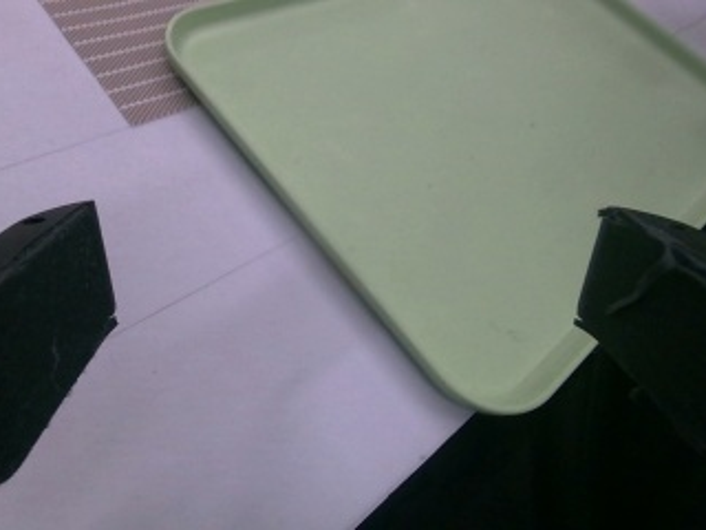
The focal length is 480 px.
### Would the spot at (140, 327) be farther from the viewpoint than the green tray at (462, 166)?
No.

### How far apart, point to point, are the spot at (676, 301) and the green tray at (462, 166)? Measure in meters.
Approximately 0.209 m.

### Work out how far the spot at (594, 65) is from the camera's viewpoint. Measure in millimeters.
Its depth is about 372 mm.

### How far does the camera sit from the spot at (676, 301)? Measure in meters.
I'd say 0.074 m.

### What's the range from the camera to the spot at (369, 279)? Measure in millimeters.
Depth: 217 mm.

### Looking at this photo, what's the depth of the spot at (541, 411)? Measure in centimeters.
Estimated at 21.8 cm.

